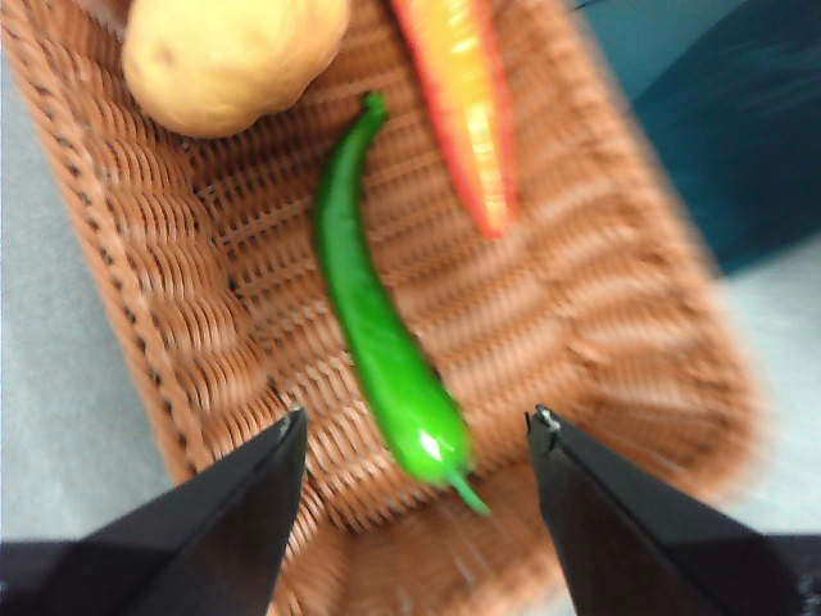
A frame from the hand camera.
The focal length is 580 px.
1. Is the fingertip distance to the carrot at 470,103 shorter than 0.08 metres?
no
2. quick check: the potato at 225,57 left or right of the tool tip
Left, no doubt.
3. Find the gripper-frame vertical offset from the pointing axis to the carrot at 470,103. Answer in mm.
Shift 66 millimetres up.
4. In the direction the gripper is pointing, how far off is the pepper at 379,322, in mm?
I'd say 98 millimetres.
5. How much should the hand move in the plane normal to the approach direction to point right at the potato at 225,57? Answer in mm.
Shift 70 millimetres left and 82 millimetres up.
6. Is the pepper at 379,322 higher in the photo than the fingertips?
Yes.
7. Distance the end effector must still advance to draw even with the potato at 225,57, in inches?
The potato at 225,57: 4.7 inches.
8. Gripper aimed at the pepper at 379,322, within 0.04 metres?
yes
